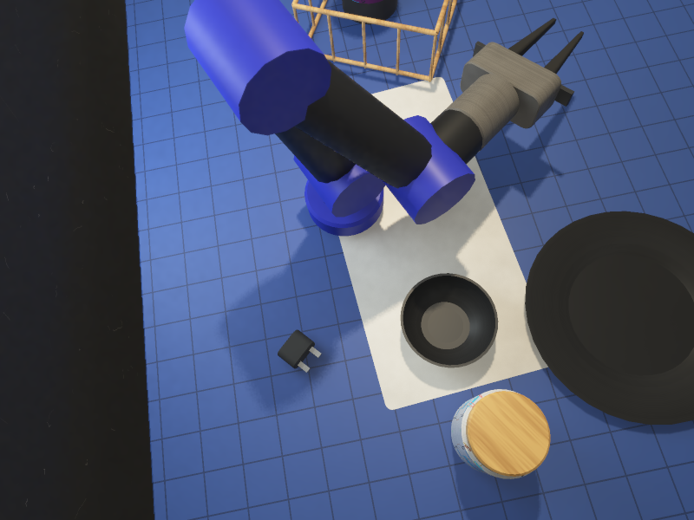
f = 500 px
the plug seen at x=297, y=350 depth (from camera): 599 mm.
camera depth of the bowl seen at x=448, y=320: 617 mm.
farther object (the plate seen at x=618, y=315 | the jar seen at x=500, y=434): The plate.
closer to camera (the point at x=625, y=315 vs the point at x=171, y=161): The point at x=625, y=315.
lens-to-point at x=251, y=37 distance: 343 mm.
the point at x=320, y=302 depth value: 641 mm.
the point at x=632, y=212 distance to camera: 636 mm.
